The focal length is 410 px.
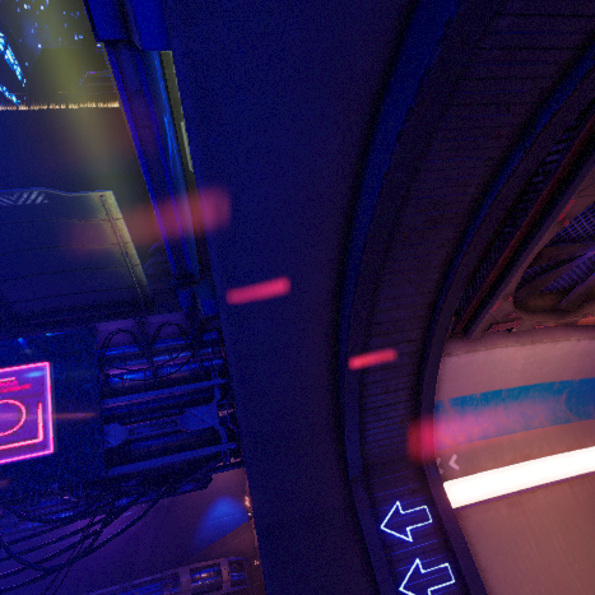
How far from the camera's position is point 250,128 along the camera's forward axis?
5664 millimetres

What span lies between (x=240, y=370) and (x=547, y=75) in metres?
7.65

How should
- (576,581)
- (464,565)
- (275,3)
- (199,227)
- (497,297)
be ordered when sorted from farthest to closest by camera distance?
1. (199,227)
2. (576,581)
3. (464,565)
4. (497,297)
5. (275,3)

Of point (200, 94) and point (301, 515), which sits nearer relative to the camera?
point (200, 94)

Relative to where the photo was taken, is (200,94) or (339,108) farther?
(339,108)

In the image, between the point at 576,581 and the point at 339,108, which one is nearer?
the point at 339,108

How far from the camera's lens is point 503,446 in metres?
11.8

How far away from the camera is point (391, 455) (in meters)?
10.8

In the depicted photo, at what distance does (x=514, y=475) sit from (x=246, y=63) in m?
13.3

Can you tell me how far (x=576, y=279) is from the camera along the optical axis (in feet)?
32.6

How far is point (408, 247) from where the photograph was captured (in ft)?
25.0

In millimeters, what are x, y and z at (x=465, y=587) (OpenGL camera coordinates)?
(4095, -7075, -9110)

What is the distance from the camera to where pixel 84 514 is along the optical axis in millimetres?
11864

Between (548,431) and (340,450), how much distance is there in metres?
7.21

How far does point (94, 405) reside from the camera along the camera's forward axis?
38.8ft

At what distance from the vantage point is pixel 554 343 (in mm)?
11480

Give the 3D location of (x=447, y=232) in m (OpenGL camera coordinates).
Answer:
(2.82, 1.18, -7.55)

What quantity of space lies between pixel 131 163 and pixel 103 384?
6488 centimetres

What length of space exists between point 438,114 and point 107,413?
12336mm

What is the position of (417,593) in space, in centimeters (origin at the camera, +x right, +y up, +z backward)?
(289, -713, -909)

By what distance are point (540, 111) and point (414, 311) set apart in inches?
179

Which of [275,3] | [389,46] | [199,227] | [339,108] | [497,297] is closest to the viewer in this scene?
[275,3]

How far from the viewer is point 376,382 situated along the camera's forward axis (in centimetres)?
1009
